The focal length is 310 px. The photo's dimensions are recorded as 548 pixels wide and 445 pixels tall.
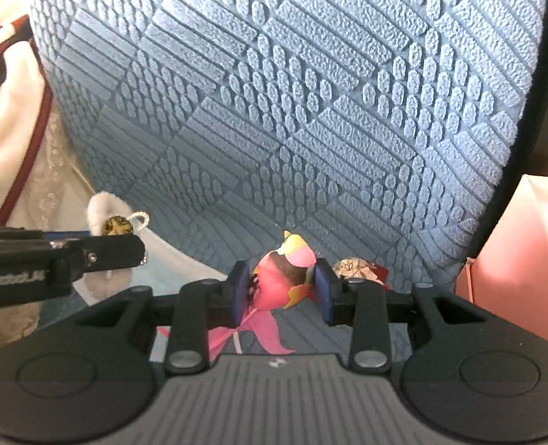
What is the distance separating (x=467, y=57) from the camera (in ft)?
0.397

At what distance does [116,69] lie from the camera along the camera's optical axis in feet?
0.628

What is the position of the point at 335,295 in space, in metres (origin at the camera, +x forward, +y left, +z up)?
(0.094, -0.019, -0.023)

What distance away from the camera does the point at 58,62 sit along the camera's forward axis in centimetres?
18.9

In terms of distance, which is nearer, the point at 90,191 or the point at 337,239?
the point at 337,239

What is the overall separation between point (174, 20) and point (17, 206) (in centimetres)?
19.3

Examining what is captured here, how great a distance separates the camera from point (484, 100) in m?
0.132

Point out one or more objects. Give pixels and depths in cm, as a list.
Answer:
- pink toy (280, 280): 12.2 cm

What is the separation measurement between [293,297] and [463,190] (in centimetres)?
13.5

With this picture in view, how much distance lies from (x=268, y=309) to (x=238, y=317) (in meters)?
0.034

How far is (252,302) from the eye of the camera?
12.2cm

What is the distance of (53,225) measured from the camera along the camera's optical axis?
23.5 centimetres

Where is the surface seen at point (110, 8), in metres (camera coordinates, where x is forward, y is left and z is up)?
(0.155, 0.113, 0.142)

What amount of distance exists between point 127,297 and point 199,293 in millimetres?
21

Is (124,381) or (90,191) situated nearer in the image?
(124,381)

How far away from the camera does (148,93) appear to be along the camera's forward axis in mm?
202

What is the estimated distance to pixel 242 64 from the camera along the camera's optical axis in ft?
0.561
